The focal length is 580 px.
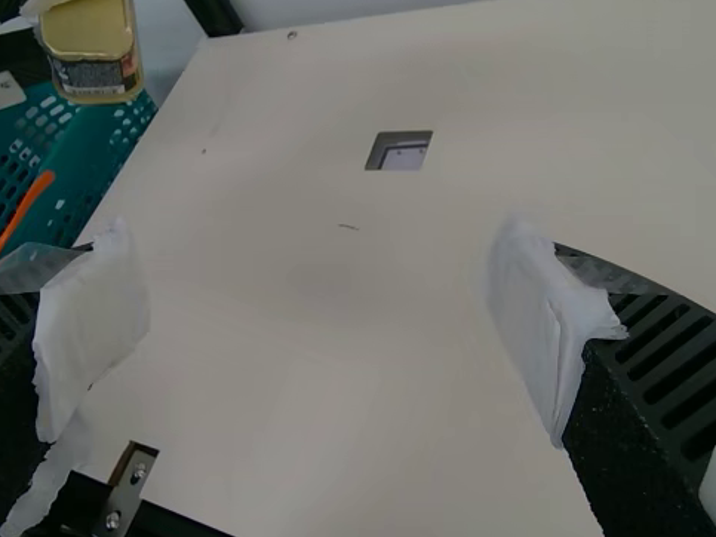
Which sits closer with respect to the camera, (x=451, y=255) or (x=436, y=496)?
(x=436, y=496)

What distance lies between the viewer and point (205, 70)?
796 millimetres

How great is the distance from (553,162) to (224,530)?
15.76 inches

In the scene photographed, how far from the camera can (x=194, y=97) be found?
77.0cm

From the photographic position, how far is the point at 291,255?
0.556 meters

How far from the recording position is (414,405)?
1.424ft

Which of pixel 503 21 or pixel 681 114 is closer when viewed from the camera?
pixel 681 114

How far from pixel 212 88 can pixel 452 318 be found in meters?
0.491

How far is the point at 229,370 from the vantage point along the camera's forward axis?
0.513m

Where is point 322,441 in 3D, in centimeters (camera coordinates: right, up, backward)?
(-2.7, -13.2, -44.5)

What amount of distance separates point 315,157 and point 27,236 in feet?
1.176

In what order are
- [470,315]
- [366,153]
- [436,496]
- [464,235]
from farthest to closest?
1. [366,153]
2. [464,235]
3. [470,315]
4. [436,496]

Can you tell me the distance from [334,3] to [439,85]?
243mm

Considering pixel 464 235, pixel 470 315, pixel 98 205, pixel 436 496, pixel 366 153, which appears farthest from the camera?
pixel 98 205

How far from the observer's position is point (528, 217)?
0.484 m

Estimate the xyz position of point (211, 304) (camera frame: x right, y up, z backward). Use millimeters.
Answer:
(-142, -35, -561)

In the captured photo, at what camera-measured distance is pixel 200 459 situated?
1.557 feet

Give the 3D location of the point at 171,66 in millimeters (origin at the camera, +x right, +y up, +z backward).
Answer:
(-316, 342, -971)

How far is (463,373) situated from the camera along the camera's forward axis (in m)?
0.434

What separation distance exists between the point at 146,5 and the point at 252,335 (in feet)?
2.004

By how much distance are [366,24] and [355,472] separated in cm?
53.5

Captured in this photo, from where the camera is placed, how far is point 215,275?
581 mm

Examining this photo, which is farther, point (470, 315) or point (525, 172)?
point (525, 172)
